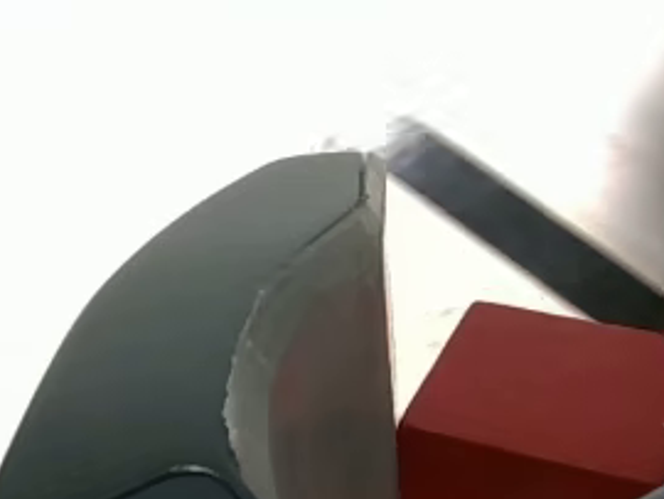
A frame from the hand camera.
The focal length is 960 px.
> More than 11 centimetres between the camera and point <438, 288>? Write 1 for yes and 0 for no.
1
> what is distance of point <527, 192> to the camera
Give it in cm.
Somewhere near 24.0 centimetres.
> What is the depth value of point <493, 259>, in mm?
Its depth is about 251 millimetres.
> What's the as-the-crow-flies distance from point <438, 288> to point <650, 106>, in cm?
Roughly 7.4 centimetres in a straight line.
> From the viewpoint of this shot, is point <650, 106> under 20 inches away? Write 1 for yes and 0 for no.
1
